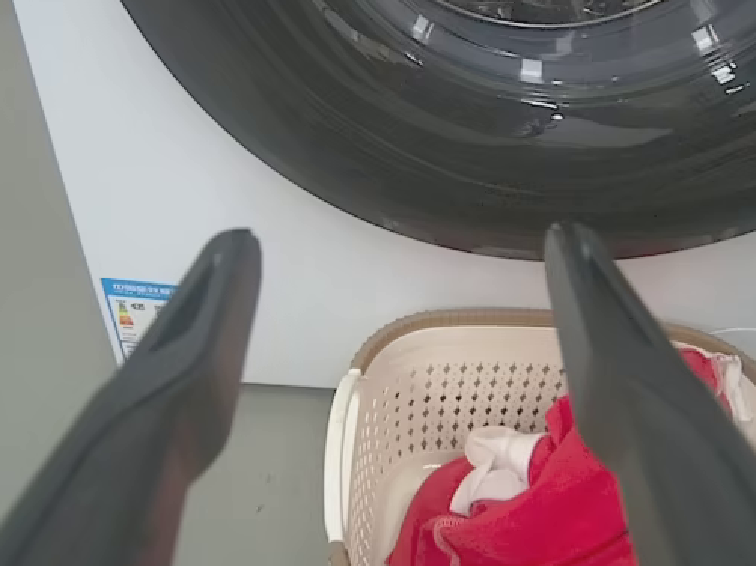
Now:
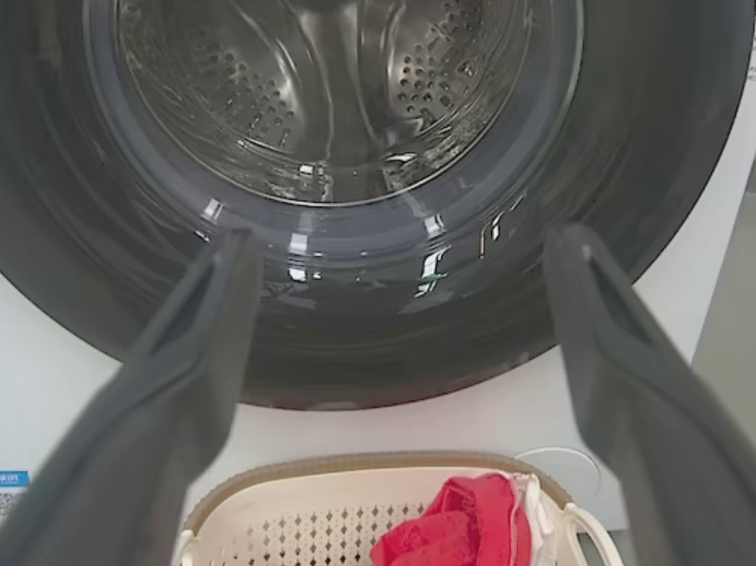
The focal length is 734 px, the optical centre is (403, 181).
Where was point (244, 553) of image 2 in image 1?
[405, 393]
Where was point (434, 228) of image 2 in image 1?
[666, 67]
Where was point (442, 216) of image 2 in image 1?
[677, 53]
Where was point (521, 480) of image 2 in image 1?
[723, 362]
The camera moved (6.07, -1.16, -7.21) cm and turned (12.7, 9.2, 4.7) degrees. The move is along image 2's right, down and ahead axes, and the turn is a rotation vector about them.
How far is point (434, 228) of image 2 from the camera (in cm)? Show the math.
Match in image 1: (666, 67)
Lens distortion: small
Corrected for the turn = (666, 67) rotated by (-12.7, -9.2, -4.7) degrees = (534, 217)
Parallax in x = 534 - 434 = 100 px
Pixels from centre = 534 - 403 = 131 px
Depth = (focal length · move right - pixels from centre · move ahead) / parallax = (734 · 6.07 - 131 · (-7.21)) / 100 = (4455.38 - (-944.51)) / 100 = 5399.89 / 100 = 54.0 cm
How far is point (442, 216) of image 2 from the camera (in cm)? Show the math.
Match in image 1: (677, 53)
Lens distortion: small
Corrected for the turn = (677, 53) rotated by (-12.7, -9.2, -4.7) degrees = (542, 203)
Parallax in x = 542 - 442 = 100 px
Pixels from centre = 542 - 403 = 139 px
Depth = (focal length · move right - pixels from centre · move ahead) / parallax = (734 · 6.07 - 139 · (-7.21)) / 100 = (4455.38 - (-1002.19)) / 100 = 5457.57 / 100 = 54.6 cm
